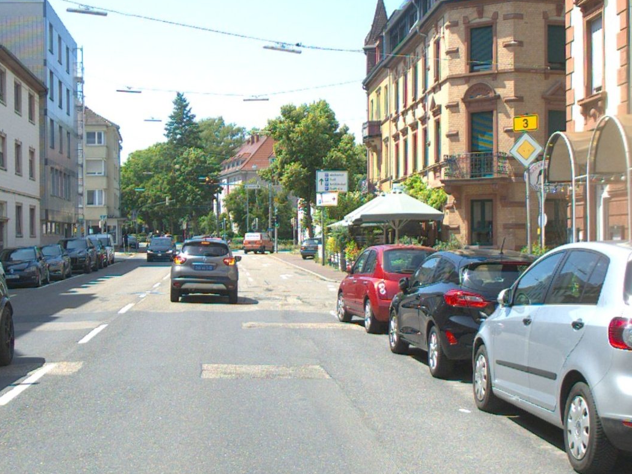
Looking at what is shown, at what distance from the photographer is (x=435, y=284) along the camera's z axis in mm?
12231

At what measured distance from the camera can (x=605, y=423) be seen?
6.65m

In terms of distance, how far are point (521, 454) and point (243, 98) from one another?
43.7 meters

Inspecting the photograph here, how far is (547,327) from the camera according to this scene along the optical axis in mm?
7784

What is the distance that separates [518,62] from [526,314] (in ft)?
108

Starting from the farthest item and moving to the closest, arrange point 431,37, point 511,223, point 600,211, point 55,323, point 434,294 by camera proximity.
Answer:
1. point 431,37
2. point 511,223
3. point 600,211
4. point 55,323
5. point 434,294

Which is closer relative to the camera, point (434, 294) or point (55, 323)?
point (434, 294)

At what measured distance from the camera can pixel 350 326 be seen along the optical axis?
60.1 ft

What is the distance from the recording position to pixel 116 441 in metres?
7.50

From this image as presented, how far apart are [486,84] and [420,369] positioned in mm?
29877

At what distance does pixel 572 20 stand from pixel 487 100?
1388 centimetres

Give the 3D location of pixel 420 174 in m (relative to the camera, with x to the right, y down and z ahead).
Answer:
(5.07, -2.88, 47.80)

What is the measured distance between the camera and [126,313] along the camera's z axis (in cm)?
2057

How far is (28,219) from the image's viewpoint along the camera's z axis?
5169cm

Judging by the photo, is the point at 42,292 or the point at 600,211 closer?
the point at 600,211

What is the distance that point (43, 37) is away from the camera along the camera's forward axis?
55.7 m

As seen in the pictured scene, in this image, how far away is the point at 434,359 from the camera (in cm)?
1176

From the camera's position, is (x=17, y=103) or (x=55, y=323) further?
(x=17, y=103)

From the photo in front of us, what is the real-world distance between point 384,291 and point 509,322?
8442 mm

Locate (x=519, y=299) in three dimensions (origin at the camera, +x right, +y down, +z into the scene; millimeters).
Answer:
(1800, 529, 8838)

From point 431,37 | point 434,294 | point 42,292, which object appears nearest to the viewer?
point 434,294

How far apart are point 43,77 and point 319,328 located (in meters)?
42.6

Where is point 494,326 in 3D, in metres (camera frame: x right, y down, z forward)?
(1.66, 0.80, 9.26)
